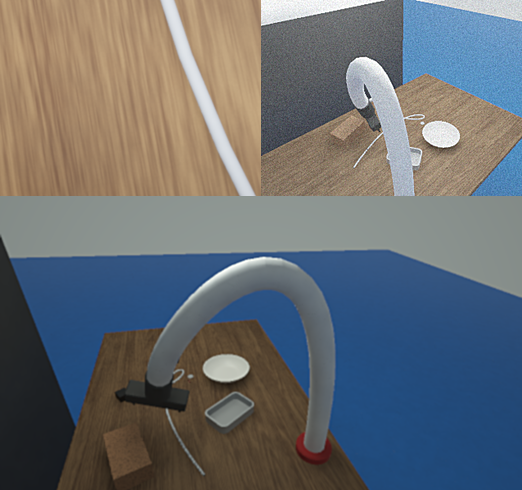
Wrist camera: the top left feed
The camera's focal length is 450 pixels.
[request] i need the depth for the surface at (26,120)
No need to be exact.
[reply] Around 21 cm
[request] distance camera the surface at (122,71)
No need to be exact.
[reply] Around 20 cm
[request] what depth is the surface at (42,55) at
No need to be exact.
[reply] Around 21 cm
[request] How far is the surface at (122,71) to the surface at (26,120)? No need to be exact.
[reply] Around 5 cm
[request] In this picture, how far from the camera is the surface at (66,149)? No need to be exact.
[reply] Around 21 cm
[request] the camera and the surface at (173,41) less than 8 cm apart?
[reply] Nope
